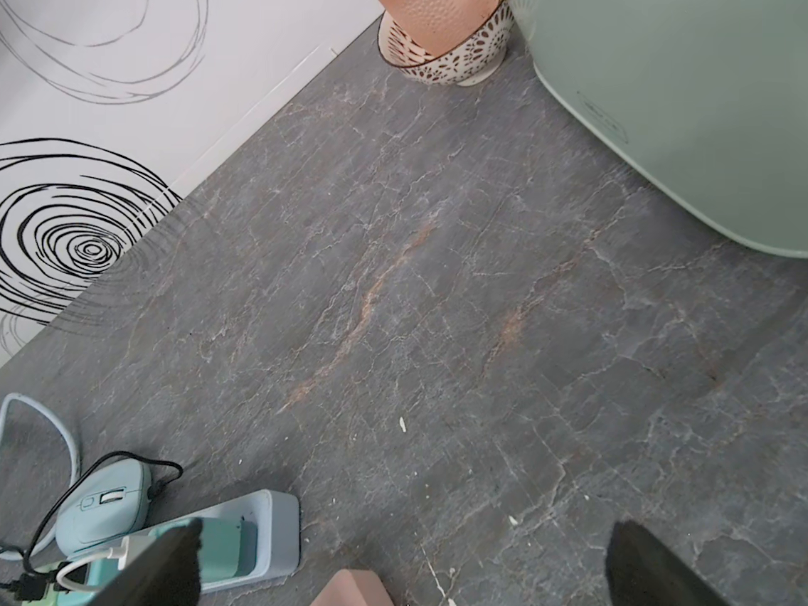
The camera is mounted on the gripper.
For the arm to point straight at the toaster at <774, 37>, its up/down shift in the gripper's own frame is 8.4cm up.
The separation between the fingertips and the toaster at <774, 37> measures 14.9cm.
